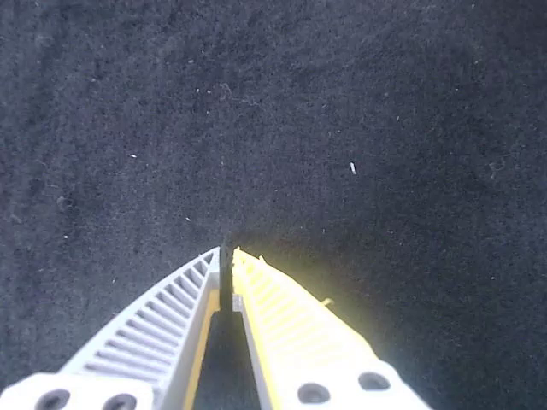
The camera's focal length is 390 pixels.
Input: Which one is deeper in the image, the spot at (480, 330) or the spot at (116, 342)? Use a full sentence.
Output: Of the spot at (116, 342) and the spot at (480, 330), the camera is farther from the spot at (480, 330).
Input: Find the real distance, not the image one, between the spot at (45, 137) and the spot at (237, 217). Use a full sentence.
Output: Going straight from the spot at (45, 137) to the spot at (237, 217) covers 0.075 m.
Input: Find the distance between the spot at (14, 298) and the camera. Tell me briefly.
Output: The spot at (14, 298) sits 0.136 m from the camera.
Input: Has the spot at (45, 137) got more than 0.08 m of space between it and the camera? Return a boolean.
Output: True
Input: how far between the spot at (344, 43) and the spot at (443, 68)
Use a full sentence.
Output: A string stretched from the spot at (344, 43) to the spot at (443, 68) would measure 0.037 m.
